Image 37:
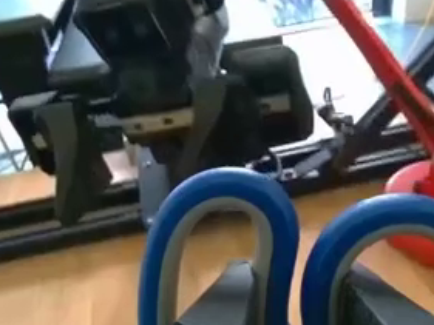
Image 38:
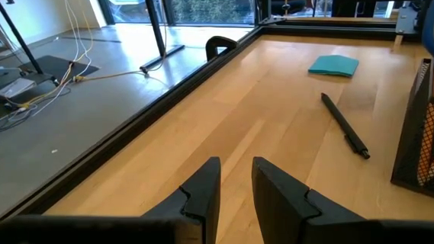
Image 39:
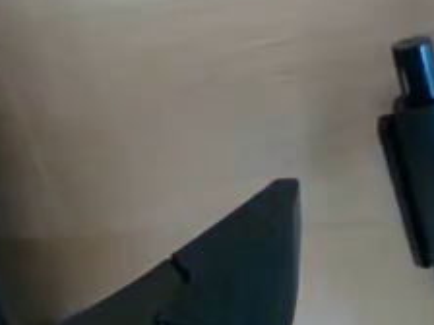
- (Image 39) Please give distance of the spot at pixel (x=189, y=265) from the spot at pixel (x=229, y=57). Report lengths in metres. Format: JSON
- {"estimate_m": 0.037}
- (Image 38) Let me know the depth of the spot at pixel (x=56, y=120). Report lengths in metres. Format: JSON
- {"estimate_m": 2.153}
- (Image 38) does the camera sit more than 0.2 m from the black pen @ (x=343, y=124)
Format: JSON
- {"estimate": true}
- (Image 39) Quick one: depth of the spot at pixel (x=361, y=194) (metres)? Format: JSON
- {"estimate_m": 0.100}
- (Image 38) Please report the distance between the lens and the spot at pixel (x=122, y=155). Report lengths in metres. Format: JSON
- {"estimate_m": 0.335}
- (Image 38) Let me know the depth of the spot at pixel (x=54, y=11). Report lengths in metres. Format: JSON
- {"estimate_m": 4.039}
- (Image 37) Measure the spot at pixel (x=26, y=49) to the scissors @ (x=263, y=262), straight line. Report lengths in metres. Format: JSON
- {"estimate_m": 0.712}
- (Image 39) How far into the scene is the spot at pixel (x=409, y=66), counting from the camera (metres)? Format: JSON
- {"estimate_m": 0.086}
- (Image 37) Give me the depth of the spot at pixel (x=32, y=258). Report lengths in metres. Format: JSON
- {"estimate_m": 0.505}
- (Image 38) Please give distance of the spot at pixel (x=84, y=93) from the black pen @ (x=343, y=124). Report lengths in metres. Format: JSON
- {"estimate_m": 2.722}
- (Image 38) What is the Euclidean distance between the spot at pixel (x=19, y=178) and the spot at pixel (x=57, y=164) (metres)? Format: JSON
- {"estimate_m": 0.240}
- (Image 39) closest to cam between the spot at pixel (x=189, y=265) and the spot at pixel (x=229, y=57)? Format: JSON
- {"estimate": "spot at pixel (x=189, y=265)"}
